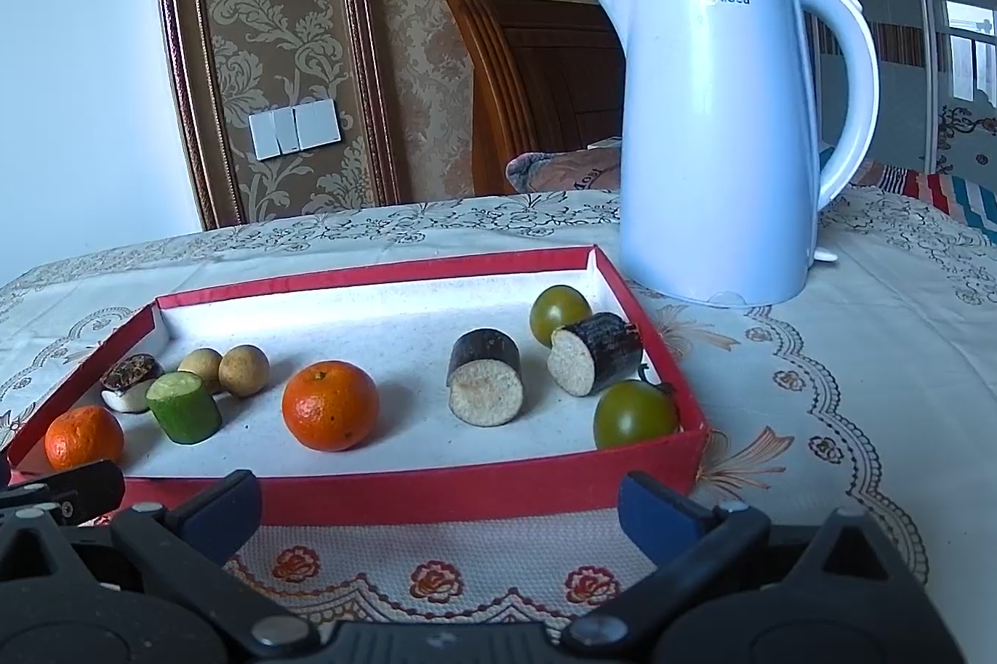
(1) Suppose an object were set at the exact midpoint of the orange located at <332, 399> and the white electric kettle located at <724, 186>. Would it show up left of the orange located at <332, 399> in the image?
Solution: no
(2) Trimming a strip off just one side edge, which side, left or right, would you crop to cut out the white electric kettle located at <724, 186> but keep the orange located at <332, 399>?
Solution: right
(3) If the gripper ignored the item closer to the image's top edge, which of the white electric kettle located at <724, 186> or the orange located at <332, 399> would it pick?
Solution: the orange
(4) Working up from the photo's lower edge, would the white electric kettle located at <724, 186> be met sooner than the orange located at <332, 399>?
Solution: no
